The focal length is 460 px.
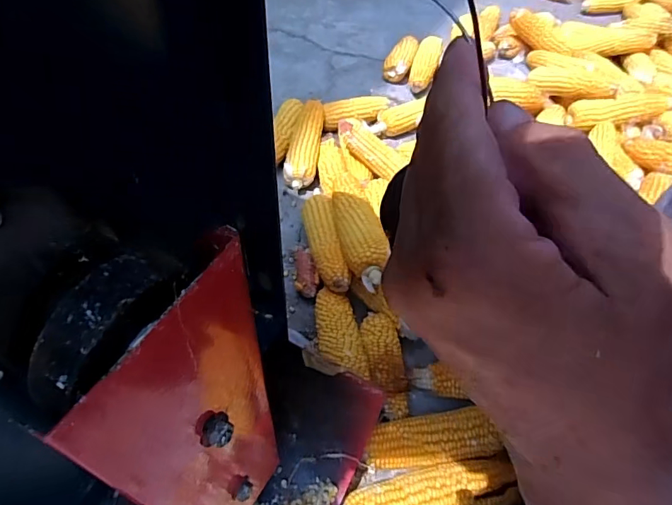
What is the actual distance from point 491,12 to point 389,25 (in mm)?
280

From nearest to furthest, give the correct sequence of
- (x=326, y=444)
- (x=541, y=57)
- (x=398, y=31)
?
(x=326, y=444)
(x=541, y=57)
(x=398, y=31)

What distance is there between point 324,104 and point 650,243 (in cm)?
89.3

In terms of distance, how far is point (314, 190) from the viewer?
82.1 cm

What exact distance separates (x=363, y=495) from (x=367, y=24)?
123.0 cm

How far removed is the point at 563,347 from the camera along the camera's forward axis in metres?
0.092

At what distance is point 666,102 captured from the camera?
90.0 centimetres

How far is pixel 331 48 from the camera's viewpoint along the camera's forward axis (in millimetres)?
1192

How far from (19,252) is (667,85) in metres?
1.198

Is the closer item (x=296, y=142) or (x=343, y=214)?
(x=343, y=214)

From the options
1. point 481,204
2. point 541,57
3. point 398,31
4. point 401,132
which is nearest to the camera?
point 481,204

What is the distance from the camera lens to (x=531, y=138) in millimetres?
109

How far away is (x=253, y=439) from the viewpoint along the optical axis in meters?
0.528

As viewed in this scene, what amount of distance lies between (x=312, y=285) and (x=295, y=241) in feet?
0.385

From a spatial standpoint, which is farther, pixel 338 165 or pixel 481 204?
pixel 338 165

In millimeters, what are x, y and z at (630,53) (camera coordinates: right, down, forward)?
(746, -504, 1167)

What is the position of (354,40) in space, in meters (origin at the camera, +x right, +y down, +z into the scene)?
(0.051, -0.584, 1.248)

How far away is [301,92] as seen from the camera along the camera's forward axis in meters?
1.055

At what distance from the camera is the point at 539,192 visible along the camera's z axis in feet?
0.347

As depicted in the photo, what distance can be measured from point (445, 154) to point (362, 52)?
3.991ft

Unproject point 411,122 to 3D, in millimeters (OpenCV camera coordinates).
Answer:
(158, -272, 956)

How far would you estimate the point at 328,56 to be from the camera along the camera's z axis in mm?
1168

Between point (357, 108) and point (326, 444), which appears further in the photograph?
point (357, 108)
